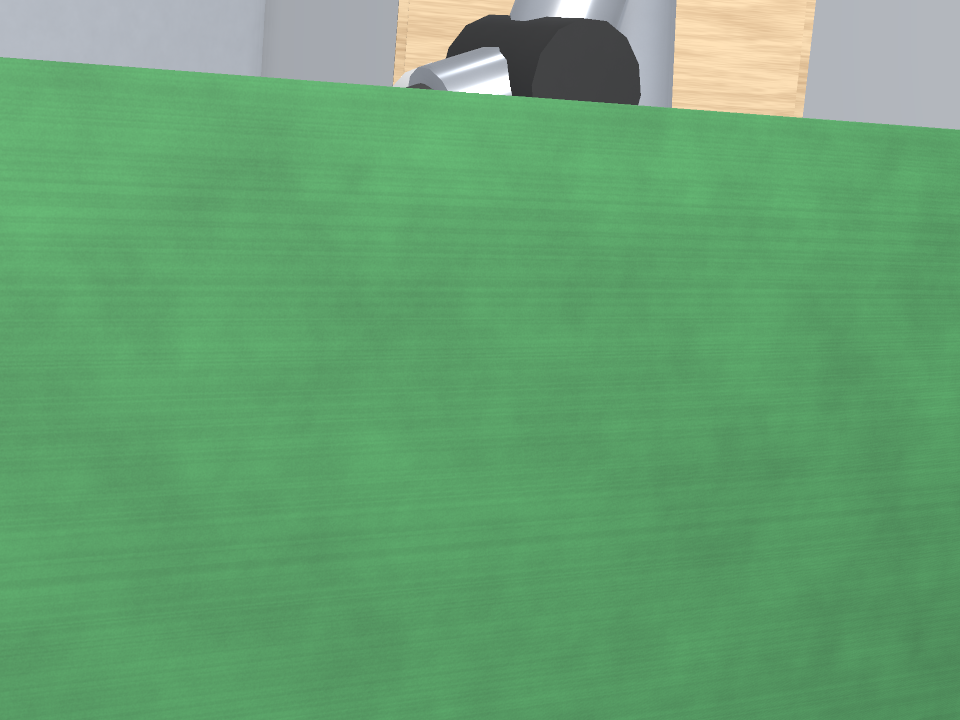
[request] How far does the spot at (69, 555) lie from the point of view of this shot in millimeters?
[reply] about 590 mm
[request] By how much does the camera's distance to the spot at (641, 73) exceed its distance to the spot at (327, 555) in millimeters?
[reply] about 361 mm
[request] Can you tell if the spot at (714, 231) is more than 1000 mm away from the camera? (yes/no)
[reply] no
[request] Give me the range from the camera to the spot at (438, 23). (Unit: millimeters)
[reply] about 1376 mm
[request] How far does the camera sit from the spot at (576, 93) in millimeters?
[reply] about 914 mm
